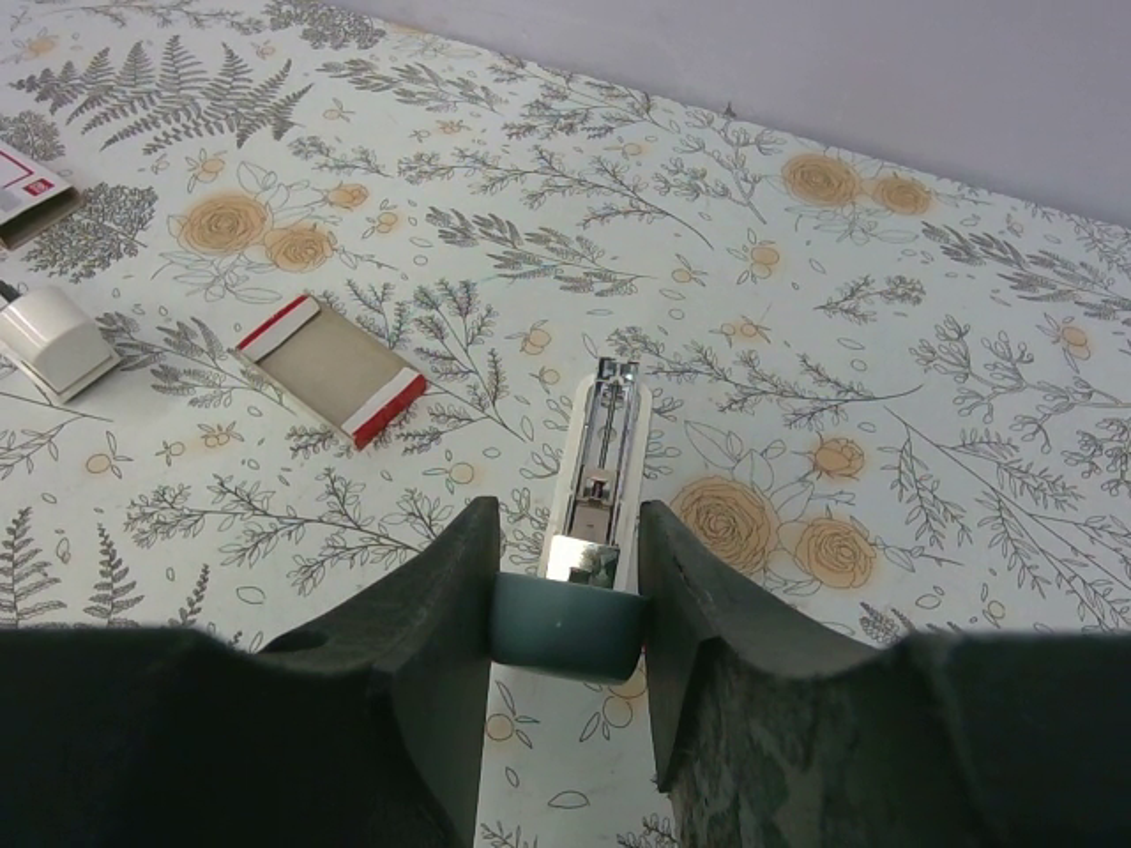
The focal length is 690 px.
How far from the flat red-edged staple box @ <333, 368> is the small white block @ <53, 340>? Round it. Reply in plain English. In the real scene, the small white block @ <53, 340> and the flat red-edged staple box @ <333, 368> are separated by 0.09 m, point to point.
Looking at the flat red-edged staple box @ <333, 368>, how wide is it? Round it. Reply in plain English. The physical width of the flat red-edged staple box @ <333, 368> comes out to 0.04 m.
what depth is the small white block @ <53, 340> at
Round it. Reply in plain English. The image puts the small white block @ <53, 340> at a depth of 0.21 m.
